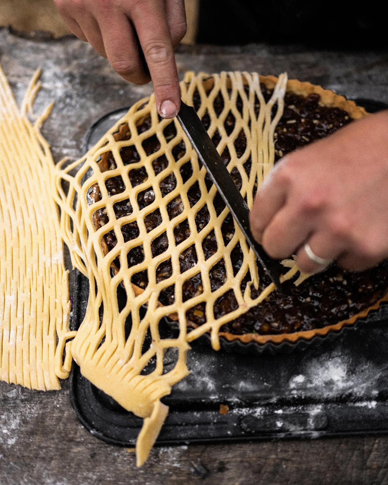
Question: Estimate the camera's range to the metal knife. No need to be exact. Spell it out.
Answer: forty-eight centimetres

Question: depth of pixel x=343, y=364
No need to be exact. Spell it out.
Answer: forty-eight centimetres

Question: Give me the depth of pixel x=219, y=122. No need to be exact. Spell it out.
Answer: fifty-four centimetres

